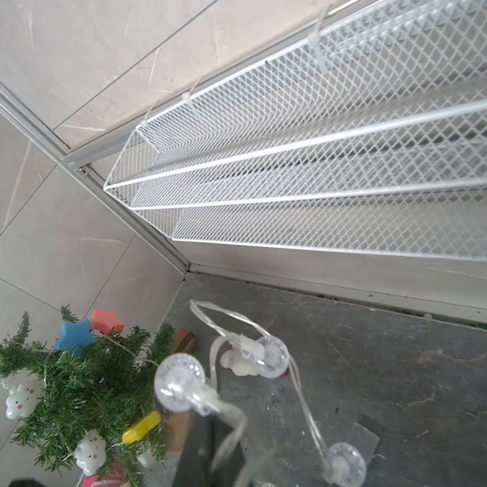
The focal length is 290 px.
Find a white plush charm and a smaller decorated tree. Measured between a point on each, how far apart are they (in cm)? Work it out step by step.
White plush charm: at (90, 453), depth ≈ 40.3 cm
Smaller decorated tree: at (107, 403), depth ≈ 39.9 cm
Gap in the image plane ≈ 7.2 cm
Depth gap = 40.3 - 39.9 = 0.4 cm
Total distance = √(gap in the image plane² + depth gap²) = √(7.2² + 0.4²) = 7.2 cm
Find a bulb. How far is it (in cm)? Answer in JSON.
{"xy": [349, 469], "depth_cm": 40.6}
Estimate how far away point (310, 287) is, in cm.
60.1
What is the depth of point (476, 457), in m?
0.347
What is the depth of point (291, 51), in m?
0.227
